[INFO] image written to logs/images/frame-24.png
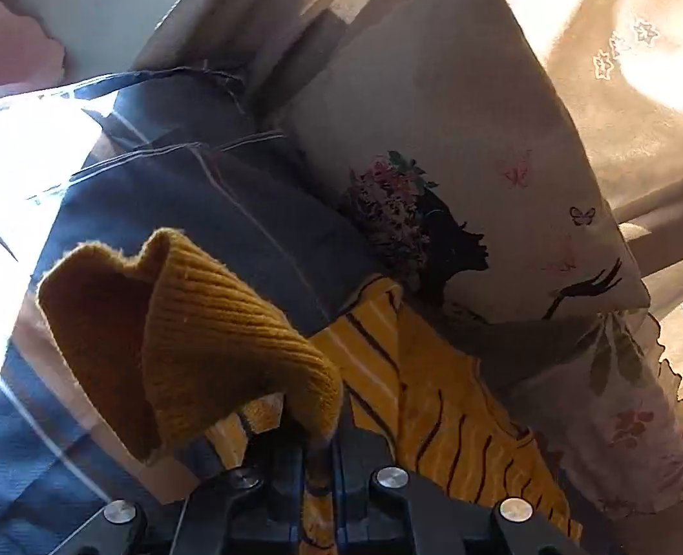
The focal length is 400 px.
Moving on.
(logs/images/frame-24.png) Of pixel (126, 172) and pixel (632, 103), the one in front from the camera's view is pixel (126, 172).
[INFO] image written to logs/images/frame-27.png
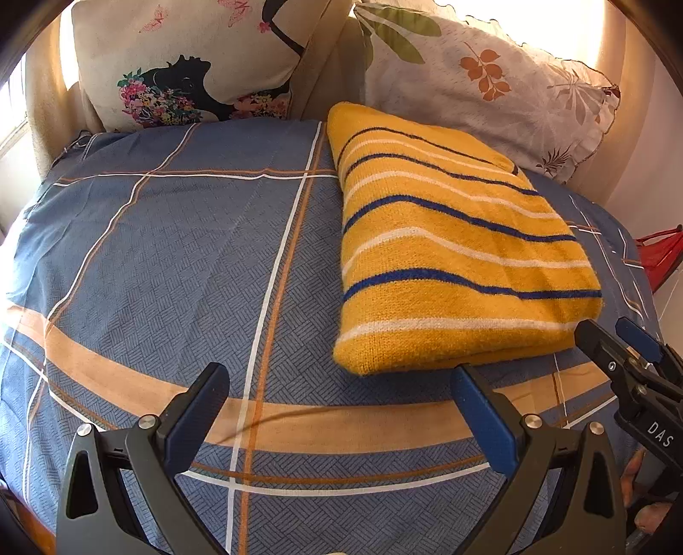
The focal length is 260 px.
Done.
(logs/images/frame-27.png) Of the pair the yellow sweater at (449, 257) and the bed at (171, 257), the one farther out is the bed.
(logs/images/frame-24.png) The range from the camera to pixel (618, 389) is 423 millimeters.
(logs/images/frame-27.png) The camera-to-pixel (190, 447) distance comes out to 66 millimeters.
